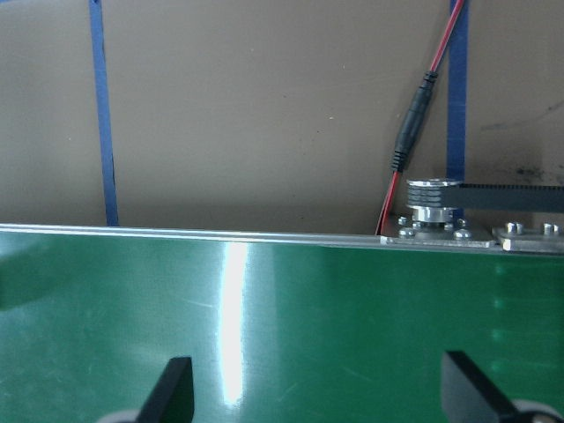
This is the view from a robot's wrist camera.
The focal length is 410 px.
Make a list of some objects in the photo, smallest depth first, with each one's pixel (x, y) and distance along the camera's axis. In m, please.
- blue tape strip: [458, 44], 0.233 m
- red cable black connector: [411, 125], 0.239 m
- blue tape strip: [109, 174], 0.307 m

